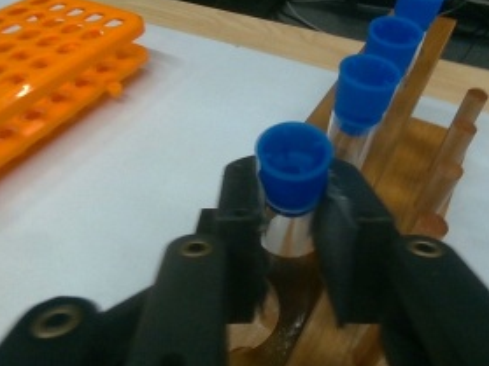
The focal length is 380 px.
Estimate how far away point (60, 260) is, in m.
0.21
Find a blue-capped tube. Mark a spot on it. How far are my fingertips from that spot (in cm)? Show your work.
Where the fingertips would meet: at (280, 191), depth ≈ 11.2 cm
Blue-capped tube: at (370, 76), depth ≈ 10.4 cm
Forward = object depth - fingertip depth = 10.4 - 11.2 = -0.8 cm
Right of the fingertips ≈ 2.4 cm
Down from the fingertips ≈ -3.2 cm
Straight-line distance = √(forward² + right² + down²) = √((-0.8)² + 2.4² + (-3.2)²) = 4.1 cm
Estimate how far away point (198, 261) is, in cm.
6.6
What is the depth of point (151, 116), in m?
0.29
